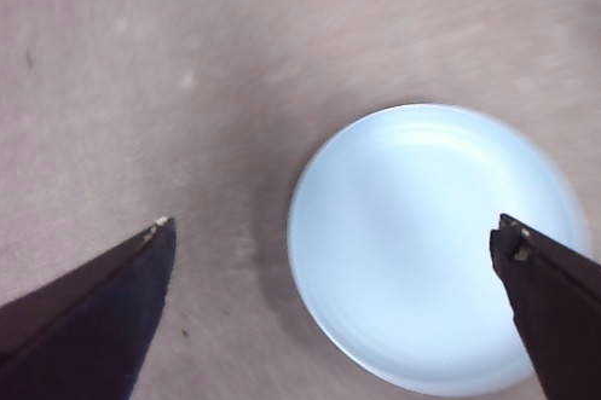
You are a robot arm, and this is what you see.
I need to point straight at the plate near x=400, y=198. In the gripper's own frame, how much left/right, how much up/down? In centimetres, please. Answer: To center the plate near x=400, y=198 on the tool axis, the gripper moves 4.7 cm right and 12.1 cm down.
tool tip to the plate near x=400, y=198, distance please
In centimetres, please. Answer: The distance from the fingertips to the plate near x=400, y=198 is 28.3 cm.
